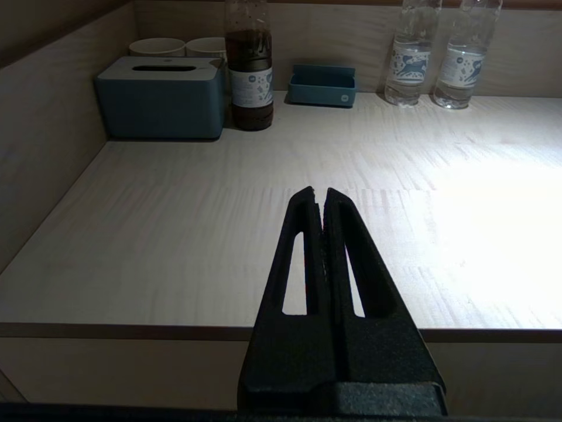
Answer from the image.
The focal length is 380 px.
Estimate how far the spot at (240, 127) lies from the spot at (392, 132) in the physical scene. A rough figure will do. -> about 24 centimetres
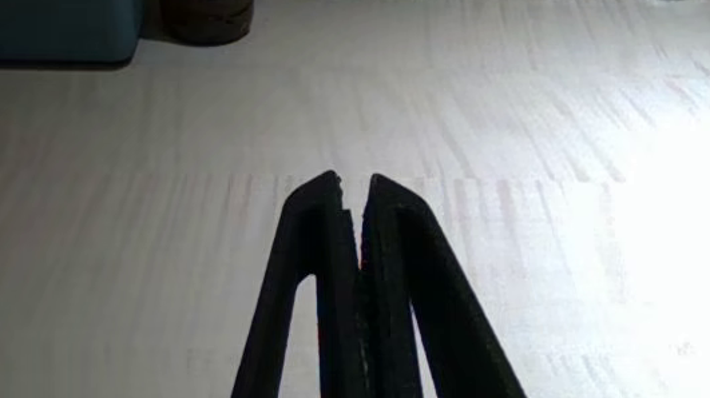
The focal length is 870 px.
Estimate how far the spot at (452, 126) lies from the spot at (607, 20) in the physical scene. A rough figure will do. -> about 21 centimetres
